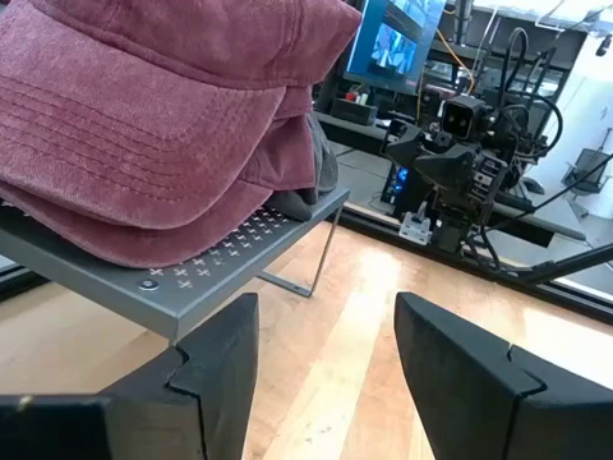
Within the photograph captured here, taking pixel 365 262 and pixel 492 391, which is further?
pixel 365 262

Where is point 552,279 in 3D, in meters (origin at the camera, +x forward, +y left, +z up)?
(0.690, -0.400, -0.081)

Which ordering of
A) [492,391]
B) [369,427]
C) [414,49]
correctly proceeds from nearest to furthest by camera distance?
[492,391]
[369,427]
[414,49]

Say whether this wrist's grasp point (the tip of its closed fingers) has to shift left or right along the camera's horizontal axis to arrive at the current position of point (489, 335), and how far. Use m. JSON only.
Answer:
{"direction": "right", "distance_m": 0.031}

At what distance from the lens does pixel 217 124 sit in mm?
199

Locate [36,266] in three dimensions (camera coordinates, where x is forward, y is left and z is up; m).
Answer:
(0.160, 0.109, -0.015)

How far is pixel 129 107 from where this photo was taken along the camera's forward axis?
0.168 m

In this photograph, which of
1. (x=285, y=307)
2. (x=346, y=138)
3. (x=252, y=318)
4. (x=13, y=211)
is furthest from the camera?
(x=346, y=138)

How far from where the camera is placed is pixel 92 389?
28.6cm

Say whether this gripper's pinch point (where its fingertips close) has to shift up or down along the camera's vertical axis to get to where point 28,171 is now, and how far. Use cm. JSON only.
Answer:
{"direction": "up", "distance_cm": 4.1}

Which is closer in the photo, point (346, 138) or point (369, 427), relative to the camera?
point (369, 427)

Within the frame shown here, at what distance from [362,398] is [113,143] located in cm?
28.7

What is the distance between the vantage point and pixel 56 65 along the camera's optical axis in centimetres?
16.3

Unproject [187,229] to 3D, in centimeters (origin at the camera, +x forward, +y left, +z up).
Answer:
(19.9, 5.8, 0.0)

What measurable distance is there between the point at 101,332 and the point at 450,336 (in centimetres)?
33.8

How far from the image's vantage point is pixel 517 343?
0.528m

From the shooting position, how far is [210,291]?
0.181 m

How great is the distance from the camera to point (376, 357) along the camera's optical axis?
413mm

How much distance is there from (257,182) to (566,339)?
53.8cm

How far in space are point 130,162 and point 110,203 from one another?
0.019 metres

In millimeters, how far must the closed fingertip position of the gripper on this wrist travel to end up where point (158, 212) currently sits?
95

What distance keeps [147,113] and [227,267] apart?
3.18 inches

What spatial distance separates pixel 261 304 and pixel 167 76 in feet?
0.990

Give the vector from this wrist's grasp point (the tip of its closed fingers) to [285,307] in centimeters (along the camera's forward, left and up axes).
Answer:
(34.1, 2.8, -6.4)

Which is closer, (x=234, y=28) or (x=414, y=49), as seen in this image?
(x=234, y=28)

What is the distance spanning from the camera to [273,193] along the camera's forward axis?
277 mm

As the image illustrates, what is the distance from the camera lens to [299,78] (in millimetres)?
243
